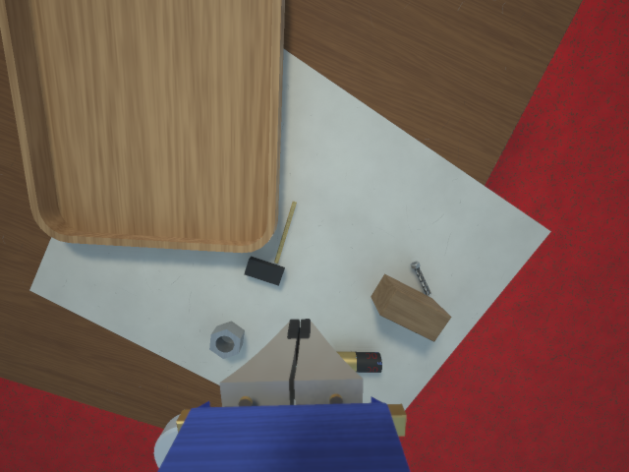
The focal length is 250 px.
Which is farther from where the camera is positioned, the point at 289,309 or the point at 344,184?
the point at 289,309

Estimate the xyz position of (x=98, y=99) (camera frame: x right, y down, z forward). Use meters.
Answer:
(-0.203, -0.128, 0.239)

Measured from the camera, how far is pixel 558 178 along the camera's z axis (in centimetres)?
87.7

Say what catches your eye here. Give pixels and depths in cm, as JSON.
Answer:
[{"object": "bolt", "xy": [421, 276], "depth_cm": 27.0}, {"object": "nut", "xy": [223, 345], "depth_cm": 28.7}, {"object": "block", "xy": [264, 270], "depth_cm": 26.6}, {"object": "tray", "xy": [149, 119], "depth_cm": 24.2}, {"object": "battery", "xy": [363, 361], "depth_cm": 27.9}]

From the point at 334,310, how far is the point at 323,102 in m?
0.216

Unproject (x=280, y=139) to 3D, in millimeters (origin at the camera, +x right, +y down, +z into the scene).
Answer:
(-33, -95, 247)

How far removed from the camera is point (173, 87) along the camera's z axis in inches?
9.31

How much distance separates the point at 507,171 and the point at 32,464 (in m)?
2.297

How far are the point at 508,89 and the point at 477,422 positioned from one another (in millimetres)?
1361

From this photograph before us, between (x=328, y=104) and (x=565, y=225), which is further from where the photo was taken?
(x=565, y=225)

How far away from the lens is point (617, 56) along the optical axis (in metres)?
0.801

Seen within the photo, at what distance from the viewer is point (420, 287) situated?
281 millimetres

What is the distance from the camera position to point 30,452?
111.5cm

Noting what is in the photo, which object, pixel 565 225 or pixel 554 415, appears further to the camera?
pixel 554 415

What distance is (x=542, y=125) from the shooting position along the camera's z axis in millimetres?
842

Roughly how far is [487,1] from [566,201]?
99.5cm

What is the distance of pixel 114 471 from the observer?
113.7 centimetres

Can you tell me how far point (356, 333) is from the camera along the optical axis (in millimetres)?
292
